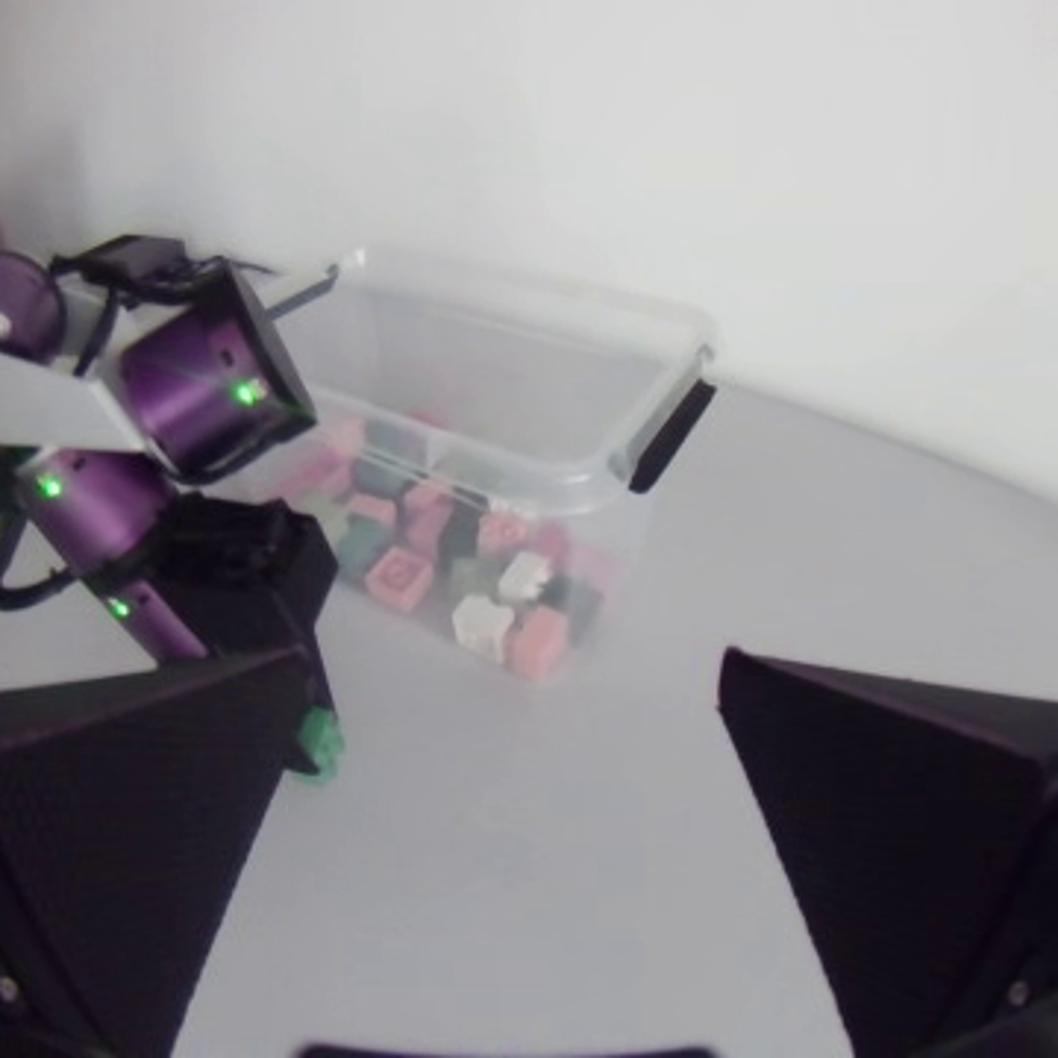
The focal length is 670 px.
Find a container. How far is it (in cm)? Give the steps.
Location: (506, 386)
Endpoints: (383, 604), (529, 277)
Size in pixels = √((529 - 383)² + (604 - 277)²) = 358 px
Real size ≈ 22.8 cm
Distance = focal length × real size / size in pixels = 670 × 22.8 / 358 = 42.7 cm
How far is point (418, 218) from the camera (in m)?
0.76
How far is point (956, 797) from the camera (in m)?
0.05
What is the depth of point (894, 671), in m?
0.38
